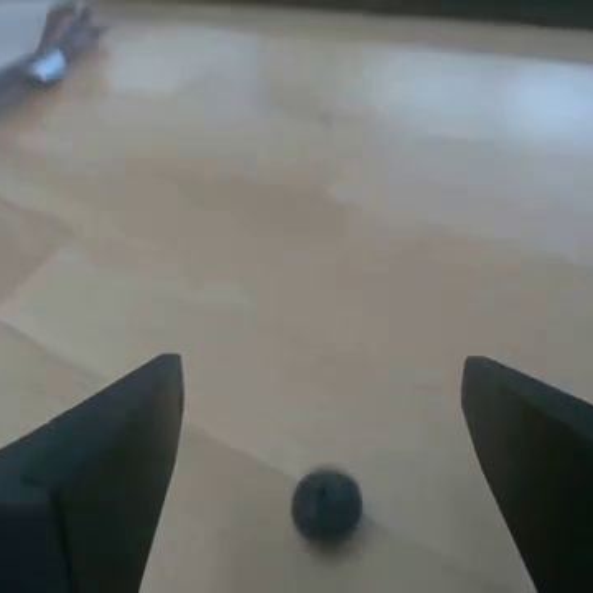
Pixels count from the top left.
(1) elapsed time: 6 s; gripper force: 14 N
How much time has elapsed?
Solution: The elapsed time is 6 s.
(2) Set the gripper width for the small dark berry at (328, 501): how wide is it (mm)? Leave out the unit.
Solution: 16
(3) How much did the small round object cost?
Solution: Can't tell from the photo.
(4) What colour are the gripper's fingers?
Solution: The gripper's fingers are black.
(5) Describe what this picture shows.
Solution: A small dark round object sits on a pale wooden surface between two gripper fingers, with a blurry hand or arm in the top left corner.
